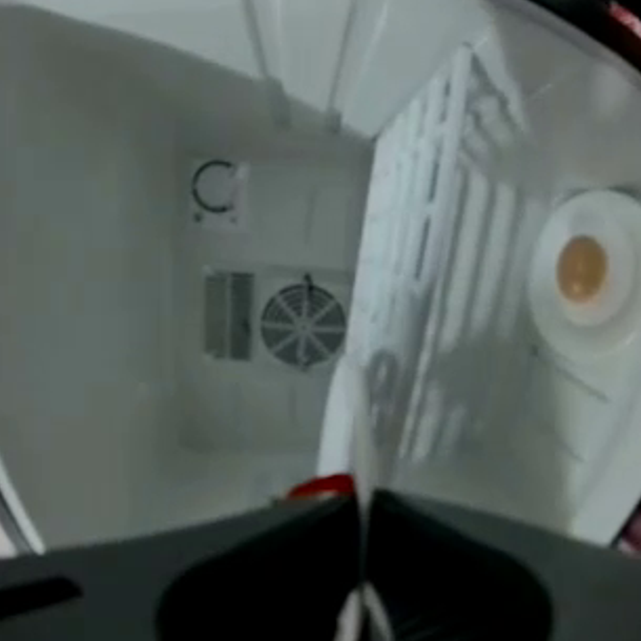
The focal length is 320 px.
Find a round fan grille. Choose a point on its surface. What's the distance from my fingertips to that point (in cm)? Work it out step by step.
Where the fingertips would meet: pixel (339, 490), depth: about 10.7 cm
Round fan grille: pixel (303, 324), depth: about 29.1 cm
Ahead = object depth - fingertip depth = 29.1 - 10.7 = 18.4 cm
Right of the fingertips: about -4.5 cm
Down from the fingertips: about -6.9 cm
Total distance = sqrt(ahead^2 + right^2 + down^2) = sqrt(18.4^2 + (-4.5)^2 + (-6.9)^2) = 20.2 cm
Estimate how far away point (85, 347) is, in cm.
15.5
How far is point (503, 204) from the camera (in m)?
0.294
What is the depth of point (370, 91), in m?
0.149
